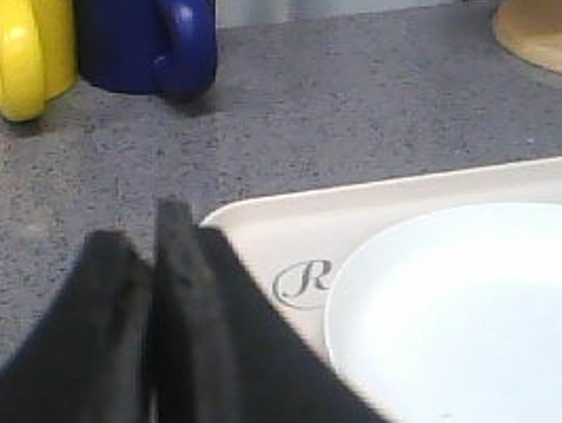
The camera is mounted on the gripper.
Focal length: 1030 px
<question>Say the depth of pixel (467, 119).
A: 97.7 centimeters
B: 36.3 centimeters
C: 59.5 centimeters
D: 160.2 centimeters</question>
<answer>C</answer>
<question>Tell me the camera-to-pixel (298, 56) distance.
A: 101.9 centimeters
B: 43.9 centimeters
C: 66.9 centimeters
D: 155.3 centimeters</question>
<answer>C</answer>
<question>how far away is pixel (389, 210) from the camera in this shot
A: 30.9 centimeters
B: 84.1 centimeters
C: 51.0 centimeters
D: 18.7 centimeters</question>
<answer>C</answer>
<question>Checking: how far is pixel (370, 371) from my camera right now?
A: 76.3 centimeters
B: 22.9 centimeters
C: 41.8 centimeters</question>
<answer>C</answer>
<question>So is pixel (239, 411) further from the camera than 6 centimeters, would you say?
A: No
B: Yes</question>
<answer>B</answer>
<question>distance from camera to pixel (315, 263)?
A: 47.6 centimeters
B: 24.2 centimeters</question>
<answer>A</answer>
